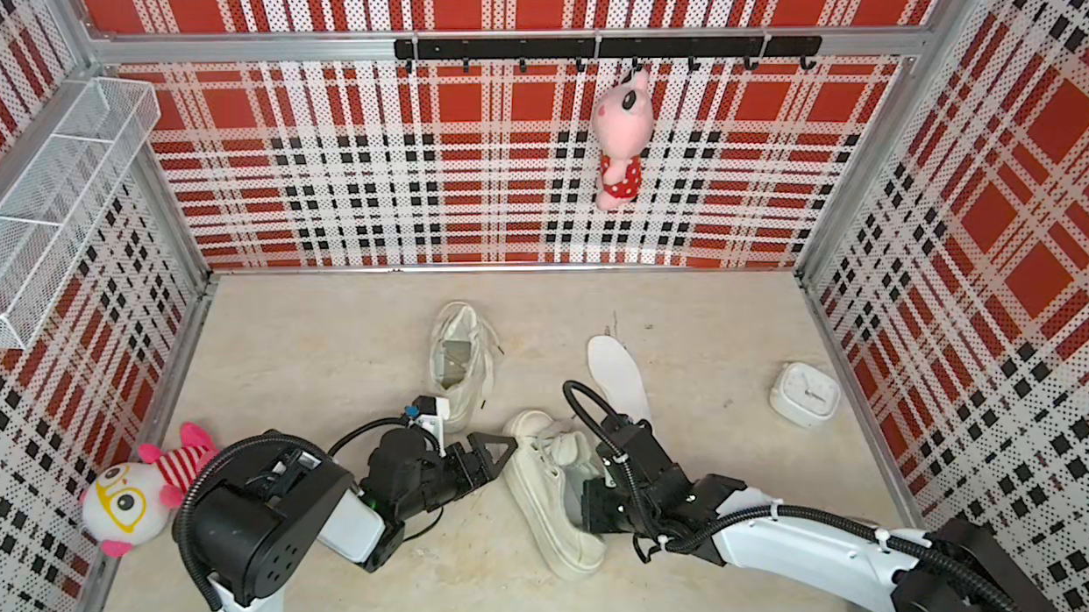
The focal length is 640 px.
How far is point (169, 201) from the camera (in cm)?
113.1
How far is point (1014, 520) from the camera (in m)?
0.803
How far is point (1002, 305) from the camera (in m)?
0.814
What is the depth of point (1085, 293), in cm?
70.3
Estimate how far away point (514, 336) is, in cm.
114.3
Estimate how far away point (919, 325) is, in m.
0.969
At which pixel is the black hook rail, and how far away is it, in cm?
(523, 48), 89.4 cm
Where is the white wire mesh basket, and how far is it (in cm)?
(32, 236), 75.3 cm
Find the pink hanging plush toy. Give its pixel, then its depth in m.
(623, 114), 0.921 m
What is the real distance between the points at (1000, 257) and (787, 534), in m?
0.548
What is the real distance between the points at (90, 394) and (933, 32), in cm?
130.8
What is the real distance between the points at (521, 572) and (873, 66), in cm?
90.7
